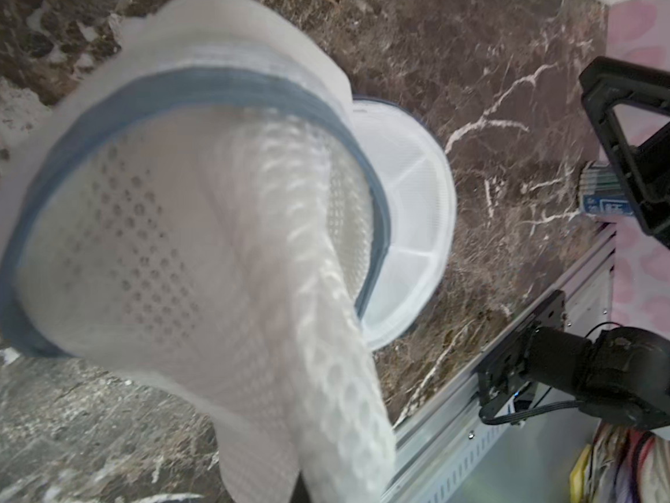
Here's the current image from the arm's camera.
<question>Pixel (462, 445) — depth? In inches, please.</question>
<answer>It's 16.4 inches away.</answer>
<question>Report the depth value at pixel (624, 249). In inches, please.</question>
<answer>Its depth is about 25.5 inches.</answer>
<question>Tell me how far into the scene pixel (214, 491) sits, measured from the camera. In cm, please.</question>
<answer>Somewhere near 23.2 centimeters.</answer>
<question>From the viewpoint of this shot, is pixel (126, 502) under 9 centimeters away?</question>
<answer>nope</answer>
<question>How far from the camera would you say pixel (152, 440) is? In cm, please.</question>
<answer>Depth: 20.4 centimeters.</answer>
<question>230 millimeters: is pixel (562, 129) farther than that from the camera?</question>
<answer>yep</answer>
